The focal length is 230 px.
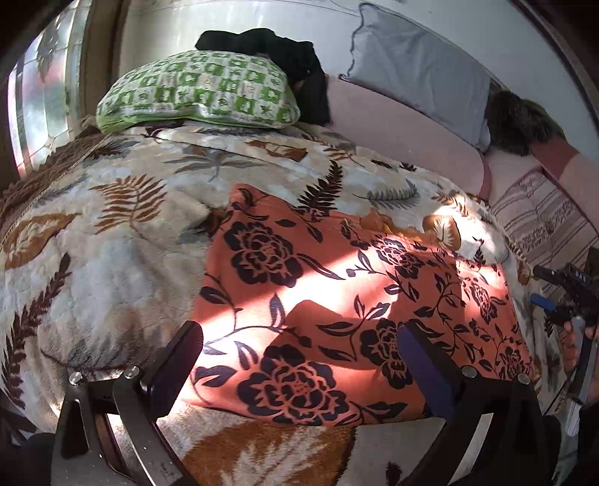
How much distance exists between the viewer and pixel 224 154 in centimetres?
38.5

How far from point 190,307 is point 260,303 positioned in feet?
0.209

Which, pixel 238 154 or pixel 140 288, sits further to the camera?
pixel 238 154

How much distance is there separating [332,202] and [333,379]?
28.0 cm

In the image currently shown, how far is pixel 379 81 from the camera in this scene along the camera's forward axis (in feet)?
1.783

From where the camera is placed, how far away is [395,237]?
30.9 centimetres

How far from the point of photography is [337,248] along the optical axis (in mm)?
255

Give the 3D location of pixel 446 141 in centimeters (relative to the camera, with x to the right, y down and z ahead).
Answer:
(49.0, -38.2, 57.6)

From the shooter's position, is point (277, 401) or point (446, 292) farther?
point (446, 292)

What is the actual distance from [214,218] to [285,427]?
0.232 m

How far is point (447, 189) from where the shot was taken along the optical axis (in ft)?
1.955

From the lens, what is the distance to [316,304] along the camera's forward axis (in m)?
0.195

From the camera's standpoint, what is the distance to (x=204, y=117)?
0.411 metres

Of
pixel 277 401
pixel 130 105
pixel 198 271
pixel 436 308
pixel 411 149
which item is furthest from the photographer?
pixel 411 149

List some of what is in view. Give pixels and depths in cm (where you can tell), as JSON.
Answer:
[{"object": "grey pillow", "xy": [420, 70]}, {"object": "pink bolster", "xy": [397, 128], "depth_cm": 55.4}, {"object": "cream leaf-print blanket", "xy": [112, 243], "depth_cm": 17.9}, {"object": "black cloth", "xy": [277, 52]}, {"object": "striped cushion", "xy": [542, 217]}, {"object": "green patterned pillow", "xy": [201, 94], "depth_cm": 36.0}]

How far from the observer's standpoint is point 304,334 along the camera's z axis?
0.173 meters

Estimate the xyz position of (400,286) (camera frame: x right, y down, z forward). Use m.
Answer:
(0.113, 0.033, 0.236)

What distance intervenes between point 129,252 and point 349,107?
0.619 meters
